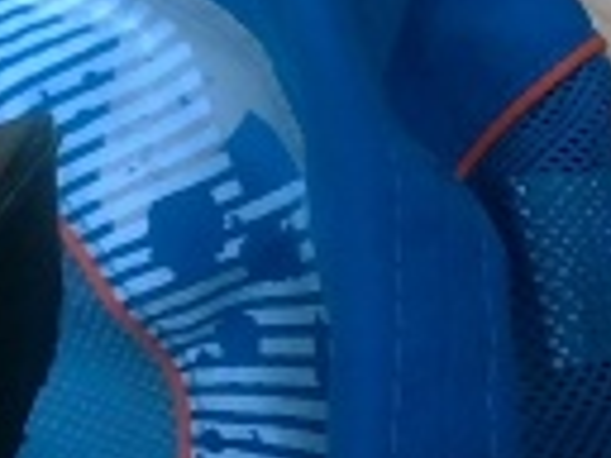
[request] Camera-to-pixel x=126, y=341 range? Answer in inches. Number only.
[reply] 6.0
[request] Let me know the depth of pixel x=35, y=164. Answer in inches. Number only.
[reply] 3.6
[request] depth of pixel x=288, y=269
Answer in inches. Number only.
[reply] 5.7
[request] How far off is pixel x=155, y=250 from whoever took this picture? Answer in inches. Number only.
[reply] 5.8
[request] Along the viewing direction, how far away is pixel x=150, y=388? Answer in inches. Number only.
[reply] 6.1
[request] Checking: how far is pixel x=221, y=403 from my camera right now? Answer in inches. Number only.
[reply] 5.9
